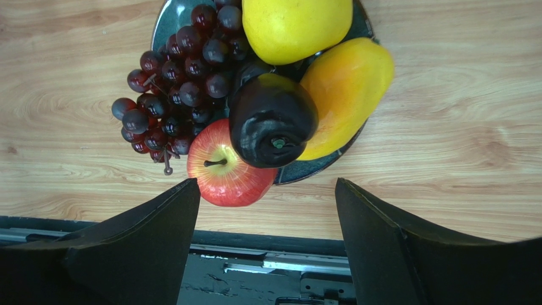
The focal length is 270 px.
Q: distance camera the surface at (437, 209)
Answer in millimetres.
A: 277 millimetres
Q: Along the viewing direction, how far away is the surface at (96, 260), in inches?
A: 2.4 inches
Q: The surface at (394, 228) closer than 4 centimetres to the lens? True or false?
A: false
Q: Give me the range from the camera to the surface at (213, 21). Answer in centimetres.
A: 20.9 centimetres
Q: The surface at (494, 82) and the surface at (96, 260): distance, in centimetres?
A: 29.6 centimetres
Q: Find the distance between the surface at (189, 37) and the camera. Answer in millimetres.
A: 201 millimetres
